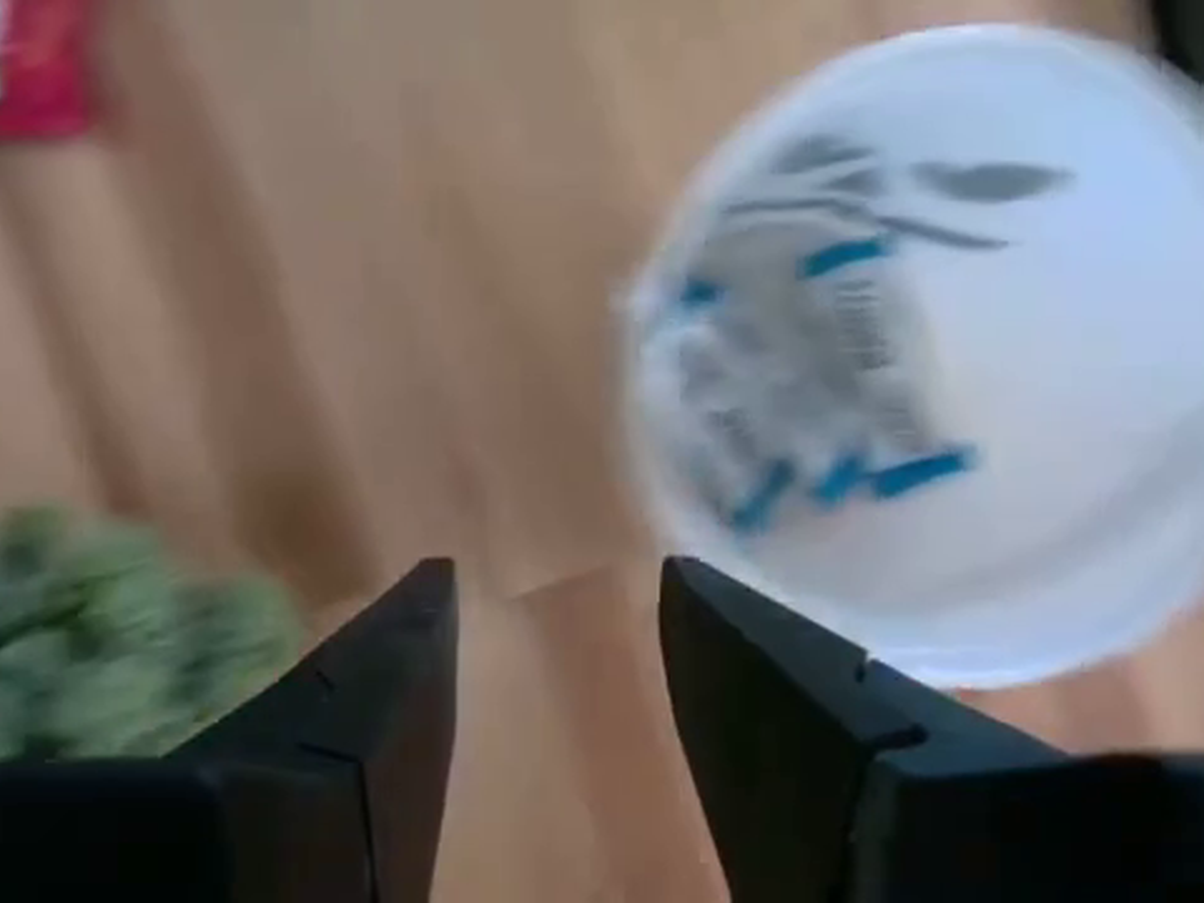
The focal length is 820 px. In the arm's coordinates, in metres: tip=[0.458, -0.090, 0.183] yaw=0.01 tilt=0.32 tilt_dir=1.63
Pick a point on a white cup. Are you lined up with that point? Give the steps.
White cup: at (982, 352)
Where the gripper would land: (534, 486)
Gap right in the picture ≈ 0.140 m
Gap up in the picture ≈ 0.046 m
Picture right, in the arm's axes = (cos(yaw), sin(yaw)) = (cos(0.01), sin(0.01)) = (1.000, 0.010)
Picture up, in the arm's axes = (-sin(yaw), cos(yaw)) = (-0.010, 1.000)
Move = gap right * picture right + gap up * picture up = 0.140 * (1.000, 0.010) + 0.046 * (-0.010, 1.000) = (0.140, 0.047) m
Target = tip + move = (0.458, -0.090) + (0.140, 0.047) = (0.598, -0.043) m
Length of the move = sqrt(0.140^2 + 0.047^2) = 0.148 m
Lined up (within 0.02 m)? 0.148 >= 0.02, so no
